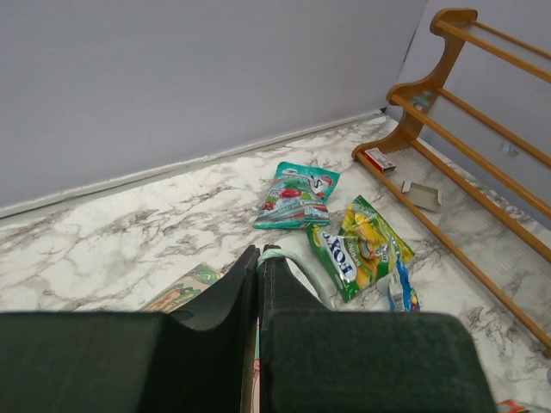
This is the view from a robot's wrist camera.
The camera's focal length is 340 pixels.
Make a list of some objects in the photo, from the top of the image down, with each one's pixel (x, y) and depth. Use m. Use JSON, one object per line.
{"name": "wooden rack", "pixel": [457, 27], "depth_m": 0.576}
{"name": "red white small box", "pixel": [376, 157], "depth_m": 0.729}
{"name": "teal snack bag", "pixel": [297, 196], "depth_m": 0.580}
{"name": "green yellow Knorr packet", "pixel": [365, 249], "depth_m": 0.538}
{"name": "blue packet", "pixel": [402, 297], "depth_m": 0.479}

